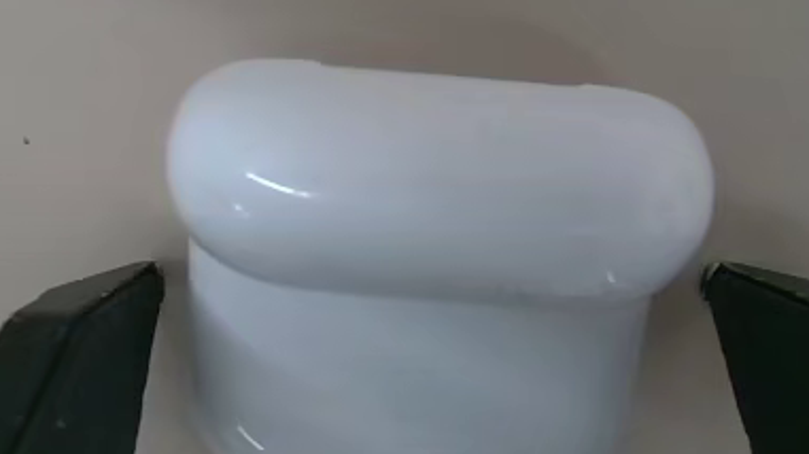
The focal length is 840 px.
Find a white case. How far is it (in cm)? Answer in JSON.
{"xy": [438, 302], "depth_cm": 8.5}
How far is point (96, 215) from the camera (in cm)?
9.8
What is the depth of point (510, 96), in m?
0.078
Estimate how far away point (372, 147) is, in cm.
7.6
